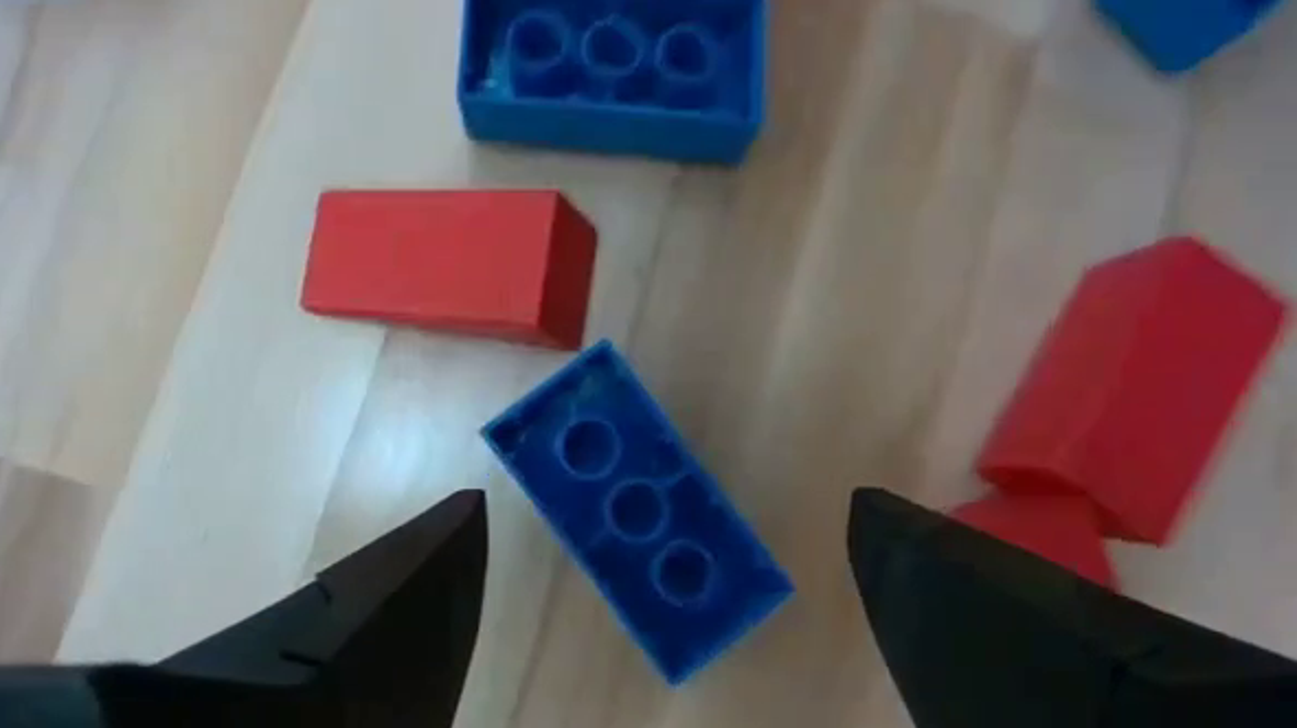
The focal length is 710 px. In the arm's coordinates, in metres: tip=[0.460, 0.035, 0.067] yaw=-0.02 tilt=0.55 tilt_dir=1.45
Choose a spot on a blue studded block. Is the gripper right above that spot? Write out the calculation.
Blue studded block: at (635, 509)
Where the gripper would land: (640, 529)
Error right in the picture: about -0.001 m
Error up in the picture: about 0.004 m
Picture right, in the arm's axes = (cos(yaw), sin(yaw)) = (cos(-0.02), sin(-0.02)) = (1.000, -0.020)
Picture up, in the arm's axes = (-sin(yaw), cos(yaw)) = (0.020, 1.000)
Move = error right * picture right + error up * picture up = -0.001 * (1.000, -0.020) + 0.004 * (0.020, 1.000) = (-0.001, 0.004) m
New position = tip + move = (0.460, 0.035) + (-0.001, 0.004) = (0.459, 0.039) m
Distance to move = sqrt((-0.001)^2 + 0.004^2) = 0.004 m
Lined up (within 0.02 m)? 0.004 < 0.02, so yes
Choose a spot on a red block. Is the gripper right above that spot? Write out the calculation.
Red block: at (448, 266)
Where the gripper would land: (640, 529)
Error right in the picture: about -0.040 m
Error up in the picture: about 0.054 m
Picture right, in the arm's axes = (cos(yaw), sin(yaw)) = (cos(-0.02), sin(-0.02)) = (1.000, -0.020)
Picture up, in the arm's axes = (-sin(yaw), cos(yaw)) = (0.020, 1.000)
Move = error right * picture right + error up * picture up = -0.040 * (1.000, -0.020) + 0.054 * (0.020, 1.000) = (-0.039, 0.055) m
New position = tip + move = (0.460, 0.035) + (-0.039, 0.055) = (0.421, 0.090) m
Distance to move = sqrt((-0.039)^2 + 0.055^2) = 0.067 m
Lined up (within 0.02 m)? 0.067 >= 0.02, so no
